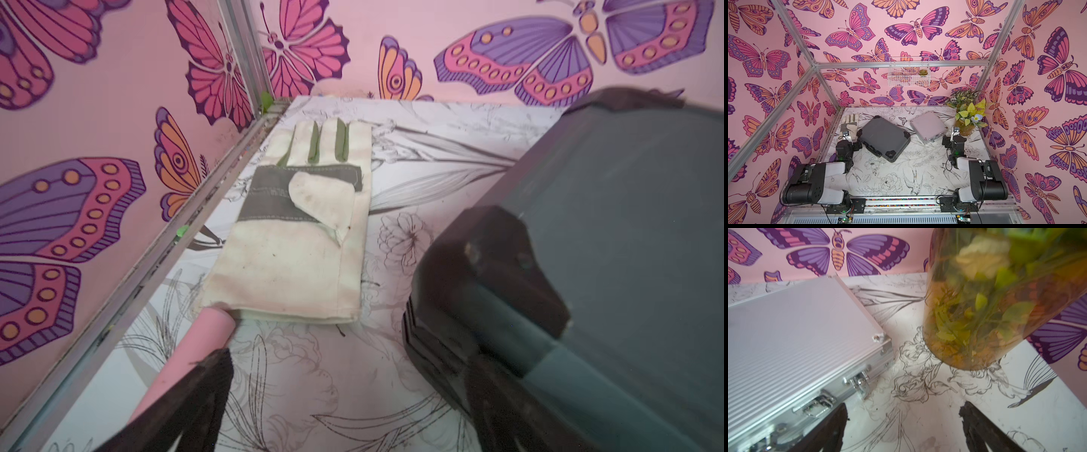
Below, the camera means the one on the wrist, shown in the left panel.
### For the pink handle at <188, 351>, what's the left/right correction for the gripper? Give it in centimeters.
10.3 cm left

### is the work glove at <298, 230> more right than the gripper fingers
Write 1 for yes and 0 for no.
0

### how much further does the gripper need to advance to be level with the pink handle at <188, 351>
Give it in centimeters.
4.6 cm

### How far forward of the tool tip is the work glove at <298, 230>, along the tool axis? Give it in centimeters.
13.7 cm

